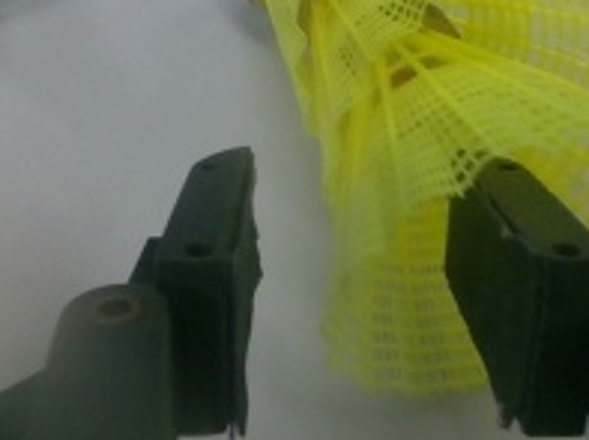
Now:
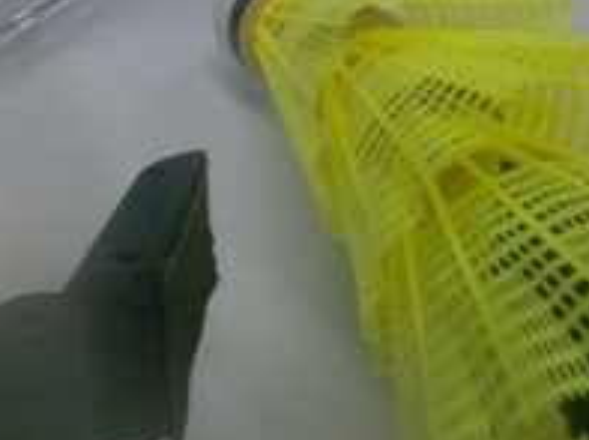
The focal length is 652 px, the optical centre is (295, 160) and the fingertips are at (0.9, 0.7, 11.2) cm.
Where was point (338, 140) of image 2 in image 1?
[317, 49]
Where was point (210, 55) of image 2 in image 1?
out of view
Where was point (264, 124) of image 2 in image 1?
[264, 51]
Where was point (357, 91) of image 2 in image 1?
[338, 12]
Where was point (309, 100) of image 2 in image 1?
[293, 12]
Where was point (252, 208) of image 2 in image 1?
[251, 123]
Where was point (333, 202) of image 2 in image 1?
[310, 100]
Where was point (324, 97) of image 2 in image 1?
[309, 14]
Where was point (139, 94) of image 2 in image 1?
[156, 24]
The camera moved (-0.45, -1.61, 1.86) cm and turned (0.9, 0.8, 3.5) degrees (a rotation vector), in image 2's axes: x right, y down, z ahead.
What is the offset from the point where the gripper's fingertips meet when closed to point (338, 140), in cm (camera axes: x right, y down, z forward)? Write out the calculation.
Same point in image 1: (317, 49)
Lens distortion: small
With the camera's turn undone = (317, 49) rotated by (-0.9, -0.8, -3.5) degrees = (301, 59)
Parallax in y = 59 − 140 = -81 px
Pixels from centre = 59 − 160 = -101 px
Depth = (focal length × move down − pixels from centre × move ahead) ÷ parallax = (652 × (-1.61) − (-101) × 1.86) ÷ (-81) = (-1049.72 − (-187.86)) ÷ (-81) = -861.86 ÷ (-81) = 10.6 cm
Right of the camera = (x − centre x) × depth ÷ focal length = (338 − 295) × 10.6 ÷ 652 = 0.7 cm
Down from the camera = (y − centre y) × depth ÷ focal length = (140 − 160) × 10.6 ÷ 652 = -0.3 cm
Offset = (right, down, depth) − fingertips = (0.7, -0.3, 10.6) − (0.9, 0.7, 11.2) = (-0.2, -1.0, -0.6) cm
If I closed now, would that point be between the fingertips? maybe
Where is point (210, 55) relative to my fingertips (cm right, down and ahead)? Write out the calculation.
Same point in image 1: out of view, so can't triangulate
Depth ≈ 18.0 cm
Right of the camera = (x − centre x) × depth ÷ focal length = (210 − 295) × 18.0 ÷ 652 = -2.3 cm
Down from the camera = (y − centre y) × depth ÷ focal length = (55 − 160) × 18.0 ÷ 652 = -2.9 cm
Offset = (right, down, depth) − fingertips = (-2.3, -2.9, 18.0) − (0.9, 0.7, 11.2) = (-3.2, -3.6, 6.8) cm
If I closed now, would that point be between the fingertips? no
